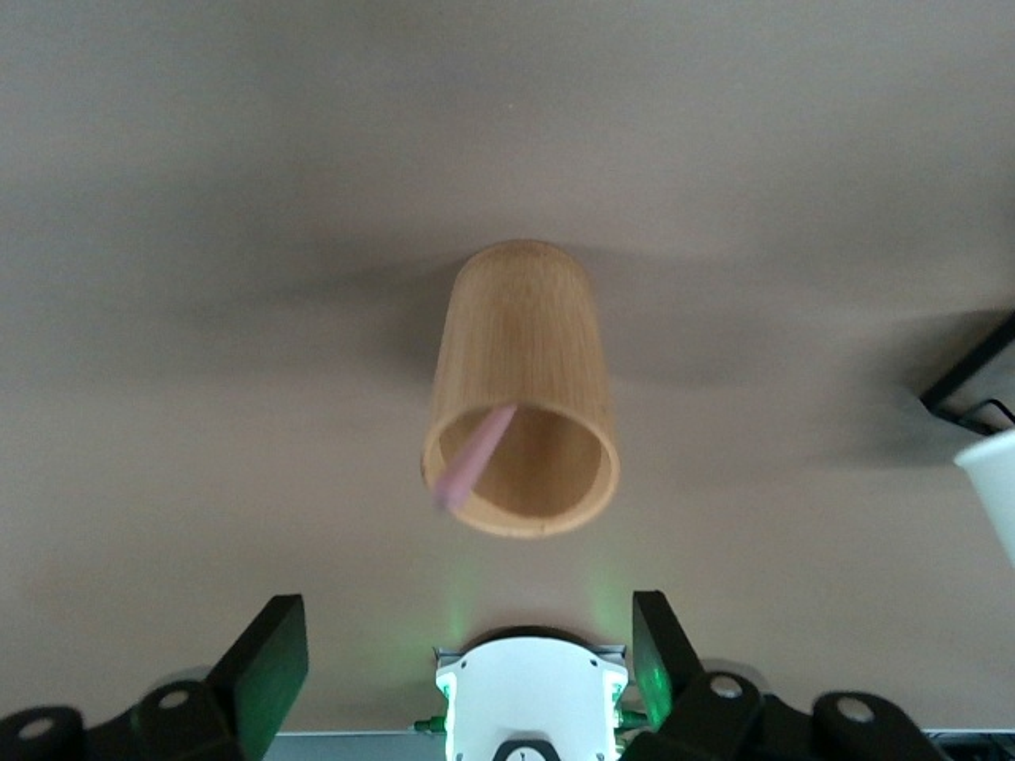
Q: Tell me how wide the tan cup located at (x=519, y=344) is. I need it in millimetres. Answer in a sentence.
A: The width of the tan cup located at (x=519, y=344) is 77 millimetres.
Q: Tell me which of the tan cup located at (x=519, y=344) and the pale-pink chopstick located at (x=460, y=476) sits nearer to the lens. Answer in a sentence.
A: Between the pale-pink chopstick located at (x=460, y=476) and the tan cup located at (x=519, y=344), the nearer to the camera turns out to be the pale-pink chopstick.
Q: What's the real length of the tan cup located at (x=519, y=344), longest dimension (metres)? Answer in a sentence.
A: The longest measurement of the tan cup located at (x=519, y=344) is around 0.146 metres.
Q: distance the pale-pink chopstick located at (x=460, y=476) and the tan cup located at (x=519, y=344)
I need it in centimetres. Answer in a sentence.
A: The estimated distance from the tan cup located at (x=519, y=344) to the pale-pink chopstick located at (x=460, y=476) is 8.5 centimetres.
